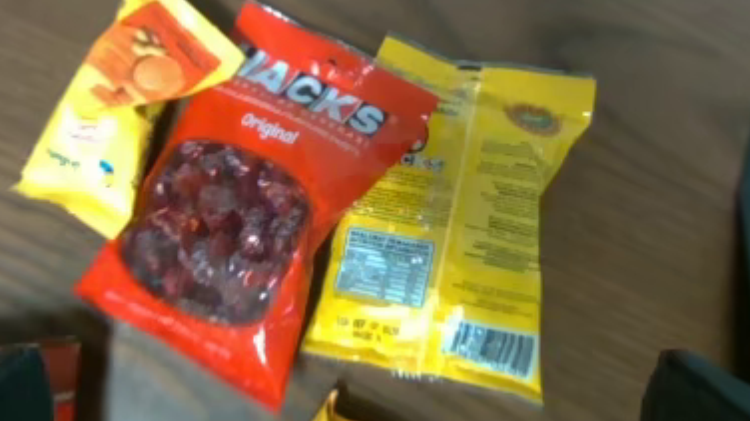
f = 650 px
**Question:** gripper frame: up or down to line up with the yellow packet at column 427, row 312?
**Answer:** down

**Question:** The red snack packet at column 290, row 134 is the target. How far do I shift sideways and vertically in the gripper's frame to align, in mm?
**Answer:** 24 to the left and 55 down

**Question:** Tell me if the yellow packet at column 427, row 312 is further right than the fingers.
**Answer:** yep

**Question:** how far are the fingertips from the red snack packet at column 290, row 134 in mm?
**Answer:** 217

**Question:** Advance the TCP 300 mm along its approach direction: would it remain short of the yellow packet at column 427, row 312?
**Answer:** nope

